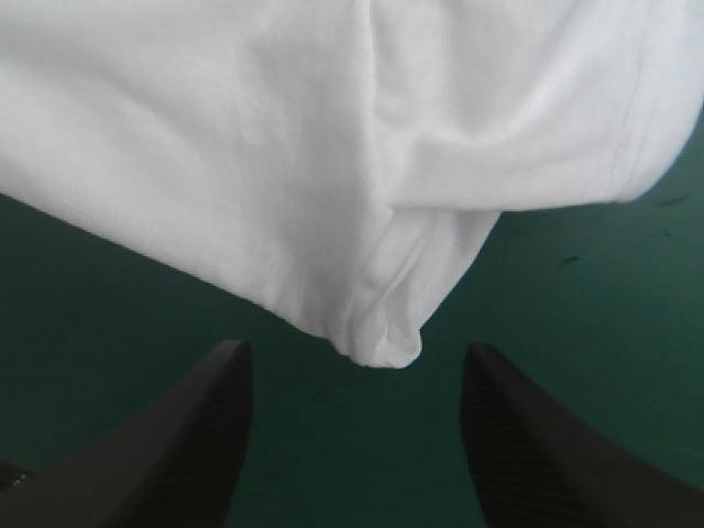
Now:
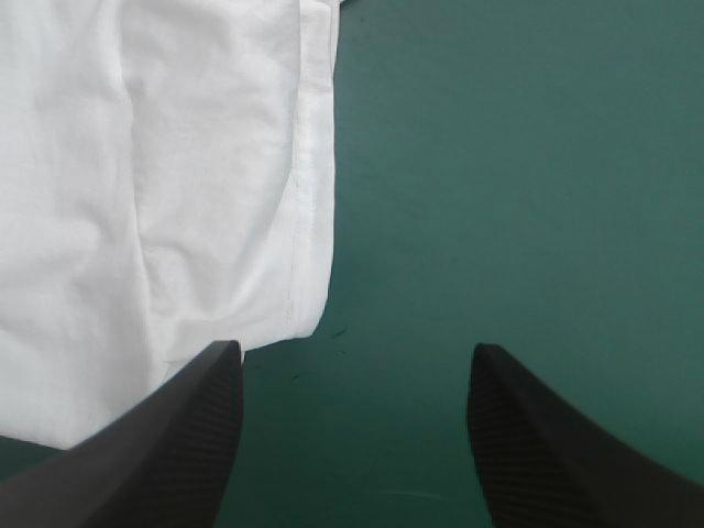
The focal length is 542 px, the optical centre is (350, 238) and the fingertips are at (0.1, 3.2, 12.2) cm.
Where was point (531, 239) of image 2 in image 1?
out of view
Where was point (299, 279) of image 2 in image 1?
[650, 91]
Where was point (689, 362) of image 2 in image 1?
out of view
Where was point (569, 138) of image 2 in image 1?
out of view
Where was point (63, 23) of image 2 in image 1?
out of view
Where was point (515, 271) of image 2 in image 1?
out of view
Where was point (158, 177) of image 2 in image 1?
out of view
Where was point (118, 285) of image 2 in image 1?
[322, 58]
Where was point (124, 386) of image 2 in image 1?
[318, 228]
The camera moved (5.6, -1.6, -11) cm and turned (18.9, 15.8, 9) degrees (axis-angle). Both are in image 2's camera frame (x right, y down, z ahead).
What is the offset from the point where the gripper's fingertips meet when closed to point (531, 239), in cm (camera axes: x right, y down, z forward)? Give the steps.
Same point in image 1: out of view, so can't triangulate
Depth by eye ≈ 28.6 cm
Right of the camera = (x - centre x) × depth / focal length = (531 - 350) × 28.6 / 542 = 9.6 cm
Down from the camera = (y - centre y) × depth / focal length = (239 - 238) × 28.6 / 542 = 0.1 cm
Offset = (right, down, depth) - fingertips = (9.6, 0.1, 28.6) - (0.1, 3.2, 12.2) = (9.5, -3.1, 16.4) cm
Would the fingertips close on that exact spot? no
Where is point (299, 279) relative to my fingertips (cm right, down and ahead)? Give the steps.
Same point in image 1: (650, 91)
Lens distortion: small
Corrected for the turn = (650, 91) rotated by (-18.9, -15.8, -9) degrees = (459, 251)
Parallax in x = 459 - 299 = 160 px
Pixels from centre = 459 - 350 = 109 px
Depth = (focal length × move right - pixels from centre × move ahead) / parallax = (542 × 5.6 - 109 × (-11)) / 160 = (3035.2 - (-1199)) / 160 = 4234.2 / 160 = 26.5 cm
Right of the camera = (x - centre x) × depth / focal length = (299 - 350) × 26.5 / 542 = -2.5 cm
Down from the camera = (y - centre y) × depth / focal length = (279 - 238) × 26.5 / 542 = 2.0 cm
Offset = (right, down, depth) - fingertips = (-2.5, 2.0, 26.5) - (0.1, 3.2, 12.2) = (-2.6, -1.2, 14.3) cm
Would the fingertips close on that exact spot? no
